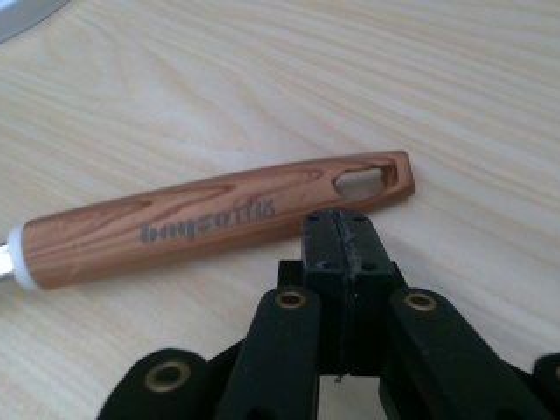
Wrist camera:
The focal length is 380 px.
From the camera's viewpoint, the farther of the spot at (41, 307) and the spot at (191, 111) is the spot at (191, 111).
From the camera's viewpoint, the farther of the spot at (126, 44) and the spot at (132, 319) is the spot at (126, 44).
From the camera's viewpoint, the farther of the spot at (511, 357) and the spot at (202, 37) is the spot at (202, 37).
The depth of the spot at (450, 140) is 14.0 centimetres.
